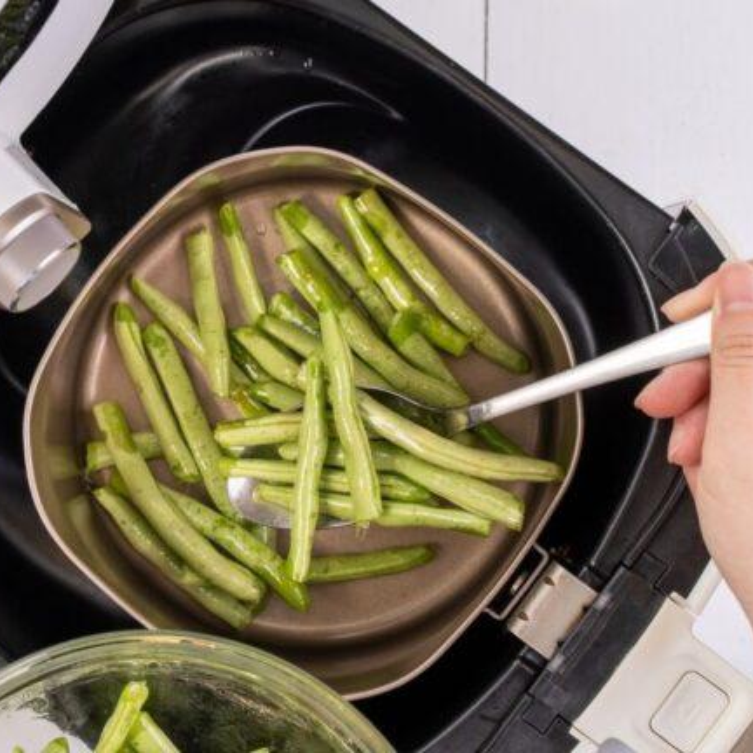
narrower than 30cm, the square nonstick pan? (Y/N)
Y.
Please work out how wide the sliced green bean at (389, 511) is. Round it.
1cm.
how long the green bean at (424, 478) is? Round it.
11cm.
